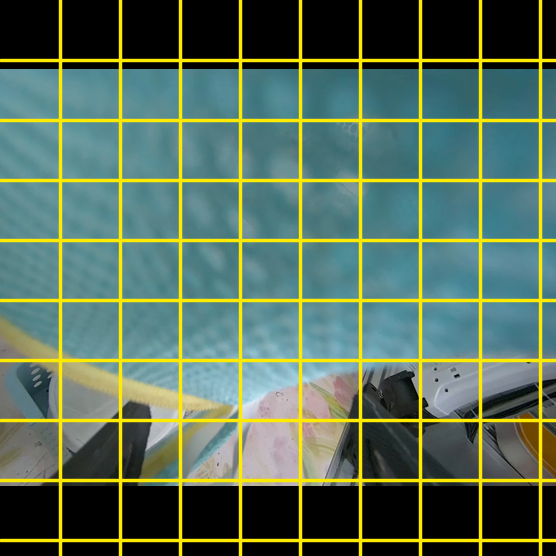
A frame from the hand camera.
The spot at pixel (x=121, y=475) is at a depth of 78mm.
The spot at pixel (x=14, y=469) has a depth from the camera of 253mm.
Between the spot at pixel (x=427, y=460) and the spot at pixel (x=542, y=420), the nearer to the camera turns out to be the spot at pixel (x=427, y=460).
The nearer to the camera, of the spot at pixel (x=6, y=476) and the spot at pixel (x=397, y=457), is the spot at pixel (x=397, y=457).
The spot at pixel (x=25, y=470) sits 258mm from the camera.
